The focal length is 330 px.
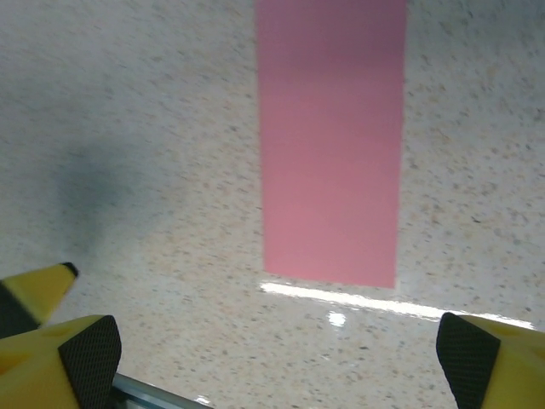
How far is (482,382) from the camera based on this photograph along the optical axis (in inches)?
2.92

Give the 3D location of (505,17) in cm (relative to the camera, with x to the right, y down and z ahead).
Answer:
(11.9, -9.8, 17.0)

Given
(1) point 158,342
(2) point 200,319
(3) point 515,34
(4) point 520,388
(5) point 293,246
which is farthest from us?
(1) point 158,342

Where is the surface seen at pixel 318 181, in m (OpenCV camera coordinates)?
(0.031, -0.018, 0.229)

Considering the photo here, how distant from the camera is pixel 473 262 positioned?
0.645 feet

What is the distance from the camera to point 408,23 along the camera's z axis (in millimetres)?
189

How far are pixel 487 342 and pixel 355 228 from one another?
15.3 centimetres

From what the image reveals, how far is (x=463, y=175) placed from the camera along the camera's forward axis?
191mm

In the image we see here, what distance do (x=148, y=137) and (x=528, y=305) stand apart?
0.974 feet

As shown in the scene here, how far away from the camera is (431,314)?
21.3 cm

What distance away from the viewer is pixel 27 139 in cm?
36.5

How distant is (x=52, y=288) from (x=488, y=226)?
273mm

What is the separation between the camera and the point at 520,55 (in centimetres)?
17.0

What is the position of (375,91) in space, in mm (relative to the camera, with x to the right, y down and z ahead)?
(62, -71, 203)

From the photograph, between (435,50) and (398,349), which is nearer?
(435,50)

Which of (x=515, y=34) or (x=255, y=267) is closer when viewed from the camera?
(x=515, y=34)

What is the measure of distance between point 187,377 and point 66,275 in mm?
162

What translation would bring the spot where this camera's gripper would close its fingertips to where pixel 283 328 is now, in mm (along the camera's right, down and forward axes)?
(7, 61, 170)

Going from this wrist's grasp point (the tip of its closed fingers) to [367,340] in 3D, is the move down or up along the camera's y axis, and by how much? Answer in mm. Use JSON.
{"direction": "down", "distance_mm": 59}

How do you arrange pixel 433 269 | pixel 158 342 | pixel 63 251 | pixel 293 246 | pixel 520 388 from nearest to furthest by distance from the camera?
pixel 520 388 → pixel 433 269 → pixel 293 246 → pixel 158 342 → pixel 63 251

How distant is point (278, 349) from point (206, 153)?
168 millimetres

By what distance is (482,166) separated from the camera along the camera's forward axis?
7.32 inches

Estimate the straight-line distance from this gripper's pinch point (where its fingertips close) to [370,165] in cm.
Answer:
14.7

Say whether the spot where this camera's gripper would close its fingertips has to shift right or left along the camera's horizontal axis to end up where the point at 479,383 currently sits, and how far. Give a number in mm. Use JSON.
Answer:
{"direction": "right", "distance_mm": 45}

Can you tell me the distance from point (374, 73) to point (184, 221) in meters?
0.187

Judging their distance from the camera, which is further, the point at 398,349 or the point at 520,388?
the point at 398,349

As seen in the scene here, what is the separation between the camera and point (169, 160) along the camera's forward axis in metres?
0.283
